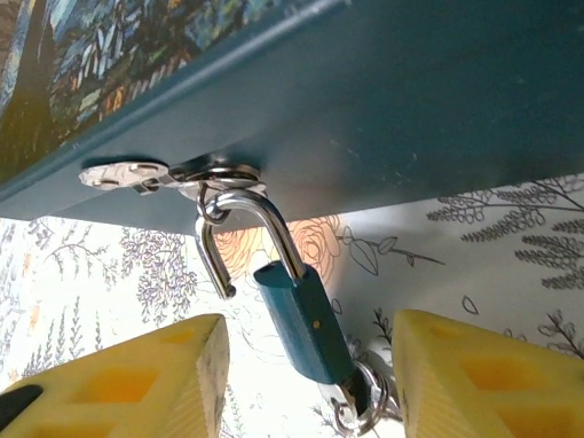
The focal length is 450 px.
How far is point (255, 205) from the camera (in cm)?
9.1
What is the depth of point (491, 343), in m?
0.074
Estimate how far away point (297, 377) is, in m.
0.124
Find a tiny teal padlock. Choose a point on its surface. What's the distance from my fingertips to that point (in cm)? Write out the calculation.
Where the fingertips would meet: at (311, 333), depth: about 9.3 cm
Tiny teal padlock: at (298, 305), depth: about 9.6 cm
Ahead = object depth - fingertip depth = 9.6 - 9.3 = 0.3 cm
Right of the fingertips: about -0.3 cm
Down from the fingertips: about -0.5 cm
Distance = sqrt(ahead^2 + right^2 + down^2) = sqrt(0.3^2 + (-0.3)^2 + (-0.5)^2) = 0.7 cm
